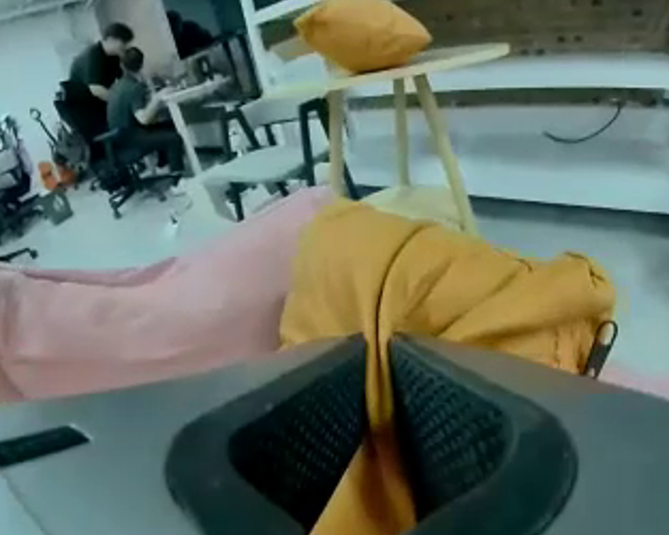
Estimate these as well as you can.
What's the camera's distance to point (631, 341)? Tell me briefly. Maybe 0.67 meters.
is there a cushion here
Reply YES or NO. YES
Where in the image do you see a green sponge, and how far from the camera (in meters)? This image doesn't seem to have a green sponge in it.
